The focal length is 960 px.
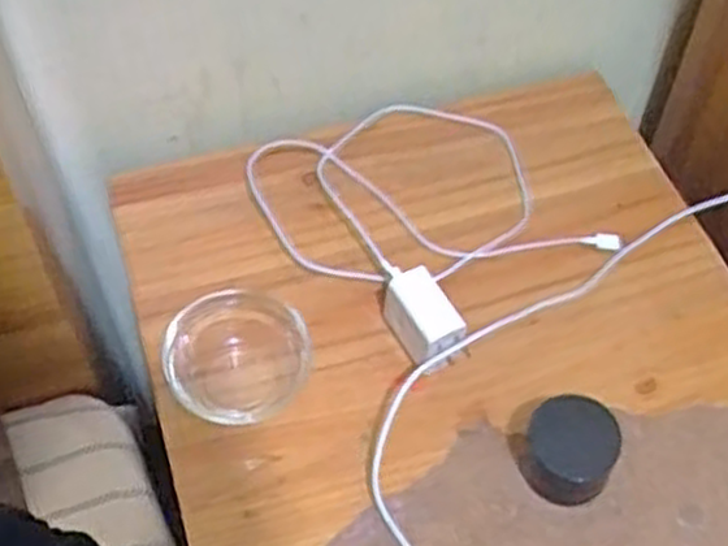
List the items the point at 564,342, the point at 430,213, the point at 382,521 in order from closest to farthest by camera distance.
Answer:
the point at 382,521
the point at 564,342
the point at 430,213

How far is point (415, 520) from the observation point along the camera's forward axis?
0.576 metres

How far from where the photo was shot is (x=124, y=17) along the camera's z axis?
0.624 m

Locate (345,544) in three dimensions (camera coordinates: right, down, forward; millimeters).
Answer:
(-11, 157, 556)

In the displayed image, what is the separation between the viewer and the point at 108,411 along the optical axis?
2.012ft

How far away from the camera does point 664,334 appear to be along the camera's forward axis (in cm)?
63.2

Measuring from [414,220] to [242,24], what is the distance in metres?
0.181

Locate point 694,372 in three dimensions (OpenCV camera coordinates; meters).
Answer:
(0.214, 0.064, 0.621)

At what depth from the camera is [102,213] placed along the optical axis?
72.1 cm

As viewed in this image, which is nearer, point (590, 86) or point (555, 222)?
point (555, 222)

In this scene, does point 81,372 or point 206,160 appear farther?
point 206,160

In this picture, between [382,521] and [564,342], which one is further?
[564,342]

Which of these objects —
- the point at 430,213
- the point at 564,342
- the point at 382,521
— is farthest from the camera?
the point at 430,213

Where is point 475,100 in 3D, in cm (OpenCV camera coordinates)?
(8.8, -13.6, 75.7)

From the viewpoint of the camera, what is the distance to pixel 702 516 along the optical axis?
56.8cm

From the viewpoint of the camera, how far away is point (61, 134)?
0.673 metres

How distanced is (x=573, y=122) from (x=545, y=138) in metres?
0.028

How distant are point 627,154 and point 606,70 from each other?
0.097m

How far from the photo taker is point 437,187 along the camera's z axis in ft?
2.317

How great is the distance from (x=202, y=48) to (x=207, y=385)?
0.232 metres

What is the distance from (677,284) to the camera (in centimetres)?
65.3

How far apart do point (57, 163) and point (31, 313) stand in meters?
0.168

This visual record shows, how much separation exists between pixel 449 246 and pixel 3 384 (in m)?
0.311
